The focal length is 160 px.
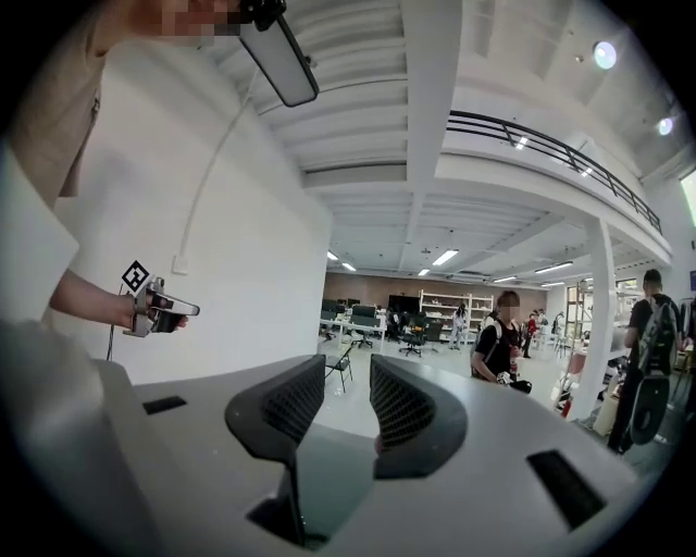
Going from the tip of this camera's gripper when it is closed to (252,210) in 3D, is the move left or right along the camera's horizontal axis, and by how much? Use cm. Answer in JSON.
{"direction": "left", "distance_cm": 72.7}

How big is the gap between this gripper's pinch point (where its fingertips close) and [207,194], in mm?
1166

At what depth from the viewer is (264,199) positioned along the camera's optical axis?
1207mm

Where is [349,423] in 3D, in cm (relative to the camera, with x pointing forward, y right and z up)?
(160.8, 0.9, -181.7)

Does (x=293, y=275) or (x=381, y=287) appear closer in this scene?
(x=293, y=275)

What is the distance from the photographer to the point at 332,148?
132.0 centimetres

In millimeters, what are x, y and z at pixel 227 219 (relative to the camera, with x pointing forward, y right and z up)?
(907, -797, 371)

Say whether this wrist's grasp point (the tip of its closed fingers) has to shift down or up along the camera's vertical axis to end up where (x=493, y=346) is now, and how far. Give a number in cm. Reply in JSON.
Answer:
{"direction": "down", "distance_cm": 52.9}

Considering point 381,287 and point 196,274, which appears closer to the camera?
point 196,274

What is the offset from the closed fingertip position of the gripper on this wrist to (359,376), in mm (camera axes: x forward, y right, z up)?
(2776, 210, -1914)

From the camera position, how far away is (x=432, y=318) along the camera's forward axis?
504.7 centimetres

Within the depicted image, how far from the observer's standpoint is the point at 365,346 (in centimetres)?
485.9

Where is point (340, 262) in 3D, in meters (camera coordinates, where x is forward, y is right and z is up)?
(4.500, -0.220, 0.353)

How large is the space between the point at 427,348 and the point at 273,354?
5.174m

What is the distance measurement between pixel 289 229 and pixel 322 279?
106.6cm

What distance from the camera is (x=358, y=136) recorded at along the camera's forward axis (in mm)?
1156

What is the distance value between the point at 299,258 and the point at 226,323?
1.057 m

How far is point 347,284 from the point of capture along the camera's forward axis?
511.0 centimetres

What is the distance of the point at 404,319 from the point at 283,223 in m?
5.012

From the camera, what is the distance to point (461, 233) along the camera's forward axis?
2.661 m

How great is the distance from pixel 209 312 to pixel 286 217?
1093 millimetres

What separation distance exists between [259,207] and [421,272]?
4643 millimetres

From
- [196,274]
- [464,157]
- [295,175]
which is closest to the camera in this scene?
[196,274]

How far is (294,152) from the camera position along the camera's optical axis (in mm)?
1381

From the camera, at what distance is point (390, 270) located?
5269 millimetres

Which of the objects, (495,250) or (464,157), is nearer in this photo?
(464,157)

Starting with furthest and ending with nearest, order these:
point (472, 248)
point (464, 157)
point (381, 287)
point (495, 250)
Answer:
point (381, 287) → point (472, 248) → point (495, 250) → point (464, 157)
